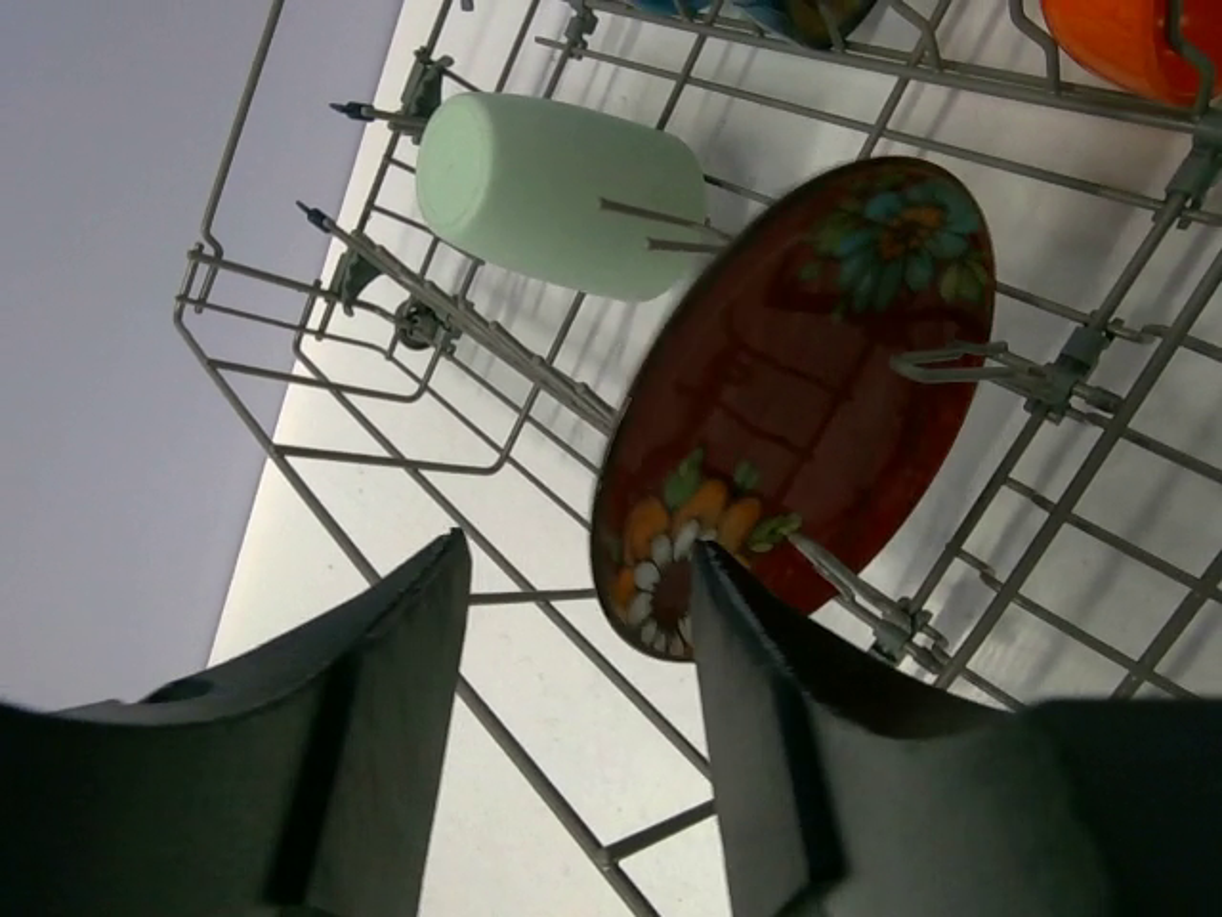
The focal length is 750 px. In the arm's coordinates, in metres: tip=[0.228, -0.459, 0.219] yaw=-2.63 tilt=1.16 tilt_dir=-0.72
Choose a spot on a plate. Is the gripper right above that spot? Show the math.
Plate: at (770, 425)
Going straight down, the gripper lands at: (848, 569)
Offset right in the image ≈ -0.002 m
Offset up in the image ≈ 0.043 m
Image right, in the arm's axes = (cos(yaw), sin(yaw)) = (cos(-2.63), sin(-2.63)) = (-0.872, -0.490)
Image up, in the arm's axes = (-sin(yaw), cos(yaw)) = (0.490, -0.872)
Move = offset right * image right + offset up * image up = -0.002 * (-0.872, -0.490) + 0.043 * (0.490, -0.872) = (0.023, -0.037) m
New position = tip + move = (0.228, -0.459) + (0.023, -0.037) = (0.251, -0.496) m
Distance to move = sqrt(0.023^2 + (-0.037)^2) = 0.044 m
Lined up (within 0.02 m)? 0.044 >= 0.02, so no
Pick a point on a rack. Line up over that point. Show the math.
Rack: at (1075, 545)
Going straight down, the gripper lands at: (848, 569)
Offset right in the image ≈ 0.063 m
Offset up in the image ≈ 0.010 m
Image right, in the arm's axes = (cos(yaw), sin(yaw)) = (cos(-2.63), sin(-2.63)) = (-0.872, -0.490)
Image up, in the arm's axes = (-sin(yaw), cos(yaw)) = (0.490, -0.872)
Move = offset right * image right + offset up * image up = 0.063 * (-0.872, -0.490) + 0.010 * (0.490, -0.872) = (-0.050, -0.040) m
New position = tip + move = (0.228, -0.459) + (-0.050, -0.040) = (0.178, -0.499) m
Distance to move = sqrt((-0.050)^2 + (-0.040)^2) = 0.064 m
Lined up to begin with (within 0.02 m)? 0.064 >= 0.02, so no
